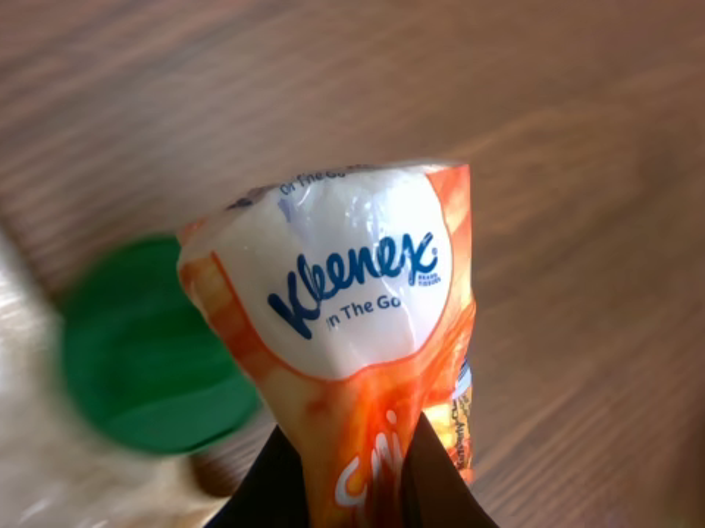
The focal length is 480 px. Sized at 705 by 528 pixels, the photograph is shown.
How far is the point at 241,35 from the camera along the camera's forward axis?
222 mm

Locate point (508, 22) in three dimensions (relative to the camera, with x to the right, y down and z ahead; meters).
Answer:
(0.088, -0.136, 0.266)

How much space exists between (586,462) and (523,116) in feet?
0.728

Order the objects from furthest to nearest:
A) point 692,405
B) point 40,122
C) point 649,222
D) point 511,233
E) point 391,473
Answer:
point 692,405 > point 649,222 > point 511,233 > point 40,122 > point 391,473

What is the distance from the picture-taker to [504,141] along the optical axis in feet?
0.887

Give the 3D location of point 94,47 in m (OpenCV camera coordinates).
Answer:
(-0.111, -0.093, 0.203)

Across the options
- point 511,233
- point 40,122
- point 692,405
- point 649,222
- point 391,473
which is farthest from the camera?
point 692,405

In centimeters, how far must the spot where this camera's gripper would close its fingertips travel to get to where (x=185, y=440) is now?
14.4

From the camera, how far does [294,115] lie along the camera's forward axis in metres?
0.232

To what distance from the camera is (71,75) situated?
0.201m

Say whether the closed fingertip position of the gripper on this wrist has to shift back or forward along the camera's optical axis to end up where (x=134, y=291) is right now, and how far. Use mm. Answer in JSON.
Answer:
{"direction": "forward", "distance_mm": 110}

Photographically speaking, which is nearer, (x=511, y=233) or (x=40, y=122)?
(x=40, y=122)

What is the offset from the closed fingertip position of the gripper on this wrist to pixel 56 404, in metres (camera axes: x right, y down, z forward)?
(-0.118, 0.023, 0.095)

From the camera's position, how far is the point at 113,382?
0.200 metres

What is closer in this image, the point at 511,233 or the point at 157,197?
the point at 157,197

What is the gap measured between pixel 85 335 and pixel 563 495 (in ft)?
0.953

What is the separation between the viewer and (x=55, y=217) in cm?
20.2

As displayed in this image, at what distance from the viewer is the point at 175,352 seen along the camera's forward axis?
0.683ft

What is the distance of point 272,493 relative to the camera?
62mm

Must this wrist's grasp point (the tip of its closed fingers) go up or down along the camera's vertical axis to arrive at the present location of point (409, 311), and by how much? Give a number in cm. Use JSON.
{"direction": "up", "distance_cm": 2.7}

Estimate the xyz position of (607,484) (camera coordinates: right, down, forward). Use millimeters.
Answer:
(168, 146, 311)

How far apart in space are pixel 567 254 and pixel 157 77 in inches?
9.60

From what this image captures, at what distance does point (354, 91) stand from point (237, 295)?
196mm

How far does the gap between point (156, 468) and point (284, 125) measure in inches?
6.54

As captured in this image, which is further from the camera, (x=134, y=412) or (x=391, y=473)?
(x=134, y=412)

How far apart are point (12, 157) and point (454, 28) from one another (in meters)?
0.221

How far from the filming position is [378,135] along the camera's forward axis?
0.246 meters
